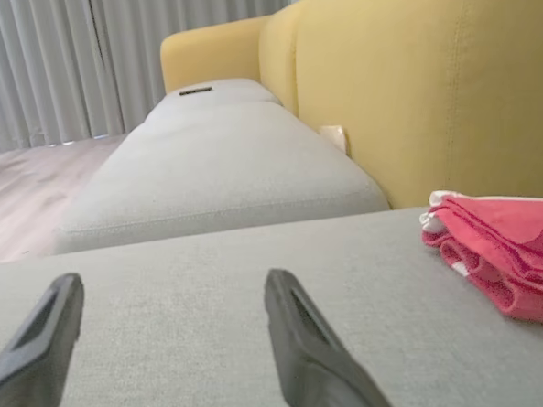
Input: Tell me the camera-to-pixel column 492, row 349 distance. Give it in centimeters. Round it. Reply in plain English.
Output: 29 cm, roughly.
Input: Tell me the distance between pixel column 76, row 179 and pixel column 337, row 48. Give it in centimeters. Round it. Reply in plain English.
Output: It's about 184 cm.
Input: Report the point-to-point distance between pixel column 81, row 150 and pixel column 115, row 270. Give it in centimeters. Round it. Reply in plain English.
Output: Straight line: 321 cm.
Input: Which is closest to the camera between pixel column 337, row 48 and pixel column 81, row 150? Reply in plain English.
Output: Pixel column 337, row 48 is in front.
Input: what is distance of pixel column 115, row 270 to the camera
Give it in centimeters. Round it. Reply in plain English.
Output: It's roughly 42 cm from the lens.
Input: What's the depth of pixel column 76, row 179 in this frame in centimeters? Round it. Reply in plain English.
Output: It's about 245 cm away.
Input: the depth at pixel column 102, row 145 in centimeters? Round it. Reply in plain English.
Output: About 335 cm.
